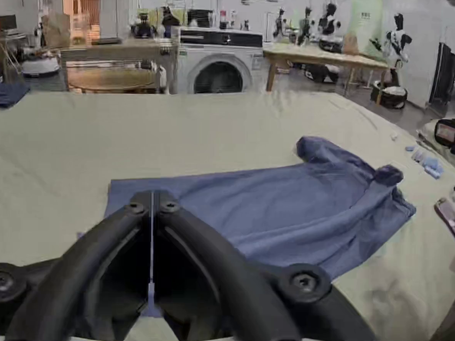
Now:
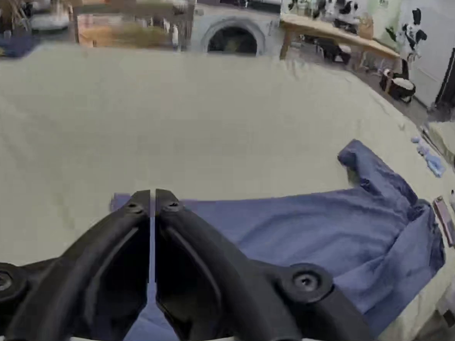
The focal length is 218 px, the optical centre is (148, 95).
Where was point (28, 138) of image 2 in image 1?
[18, 186]
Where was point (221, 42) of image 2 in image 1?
[207, 80]
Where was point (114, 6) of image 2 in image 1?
[102, 50]
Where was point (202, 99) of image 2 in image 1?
[185, 141]
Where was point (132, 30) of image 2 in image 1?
[120, 75]
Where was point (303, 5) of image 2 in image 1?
[287, 31]
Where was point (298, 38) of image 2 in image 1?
[286, 65]
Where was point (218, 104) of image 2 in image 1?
[202, 144]
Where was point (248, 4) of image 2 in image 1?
[231, 38]
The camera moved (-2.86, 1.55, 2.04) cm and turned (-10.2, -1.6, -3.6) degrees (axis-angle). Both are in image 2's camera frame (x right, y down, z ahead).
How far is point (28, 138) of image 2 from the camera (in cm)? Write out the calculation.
In image 1: (18, 186)
Lens distortion: too large to triangulate
Estimated depth ~ 37.4 cm
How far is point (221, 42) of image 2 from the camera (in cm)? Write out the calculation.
In image 1: (207, 80)
Lens distortion: small
Without the rotation = (207, 80) rotated by (10.2, 1.6, 3.6) degrees = (217, 44)
Disparity in x = 217 - 221 = -4 px, too small to triangulate
Estimated depth ~ 134.2 cm
